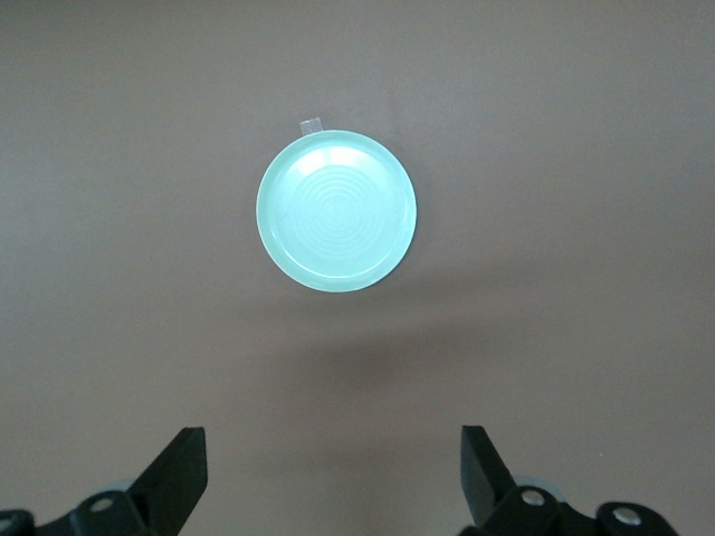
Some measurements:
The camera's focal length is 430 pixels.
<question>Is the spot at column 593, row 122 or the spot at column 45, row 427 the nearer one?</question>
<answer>The spot at column 593, row 122.</answer>
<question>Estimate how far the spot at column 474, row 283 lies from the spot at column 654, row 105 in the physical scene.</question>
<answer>About 27.4 cm.</answer>
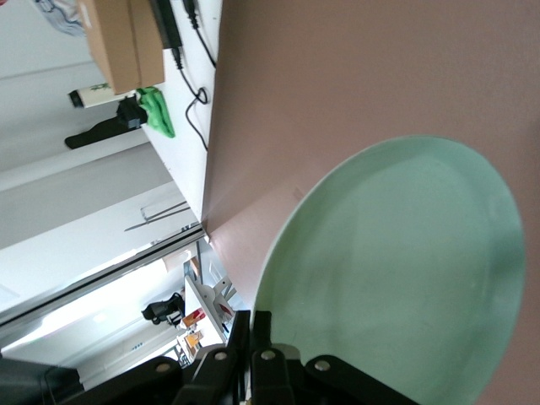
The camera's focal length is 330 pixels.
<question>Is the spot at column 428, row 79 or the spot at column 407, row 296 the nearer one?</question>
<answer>The spot at column 407, row 296.</answer>
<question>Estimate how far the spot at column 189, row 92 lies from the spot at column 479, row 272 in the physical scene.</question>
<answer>About 73.1 cm.</answer>
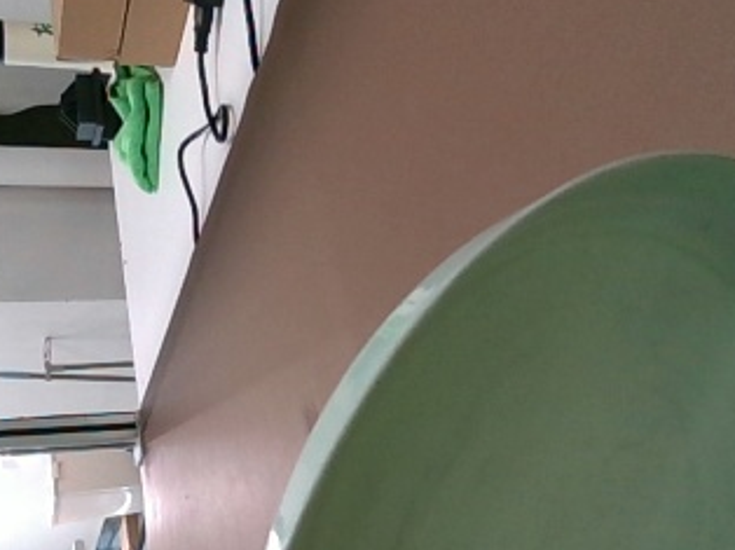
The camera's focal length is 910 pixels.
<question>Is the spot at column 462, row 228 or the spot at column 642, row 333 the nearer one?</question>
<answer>The spot at column 642, row 333.</answer>
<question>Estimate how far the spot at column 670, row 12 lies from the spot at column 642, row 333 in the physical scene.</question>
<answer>About 16.6 cm.</answer>
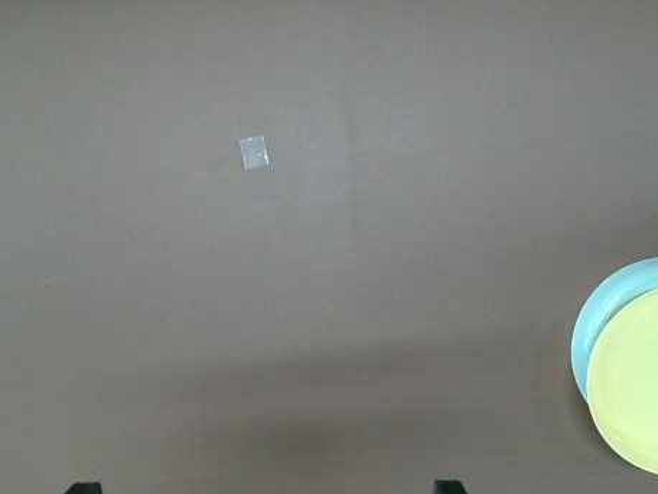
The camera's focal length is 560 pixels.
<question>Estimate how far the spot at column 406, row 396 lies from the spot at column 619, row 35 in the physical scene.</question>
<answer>About 39.9 cm.</answer>
